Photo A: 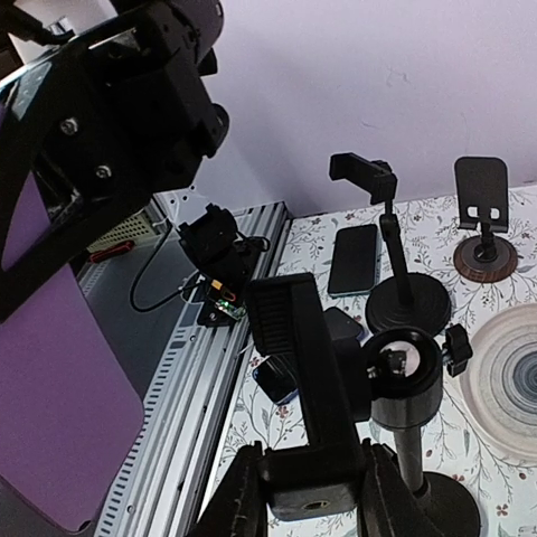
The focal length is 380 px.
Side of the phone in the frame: right.
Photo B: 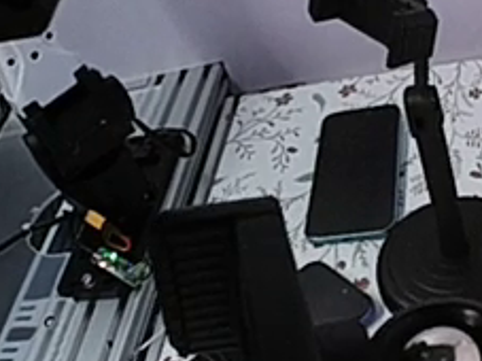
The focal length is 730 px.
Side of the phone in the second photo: right.
